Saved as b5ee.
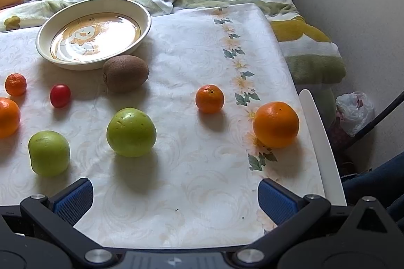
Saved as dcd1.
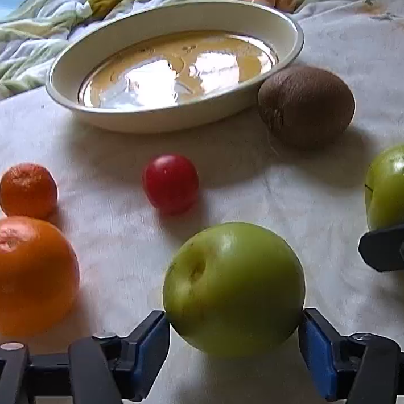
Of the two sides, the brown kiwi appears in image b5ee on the left.
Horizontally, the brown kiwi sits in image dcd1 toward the right.
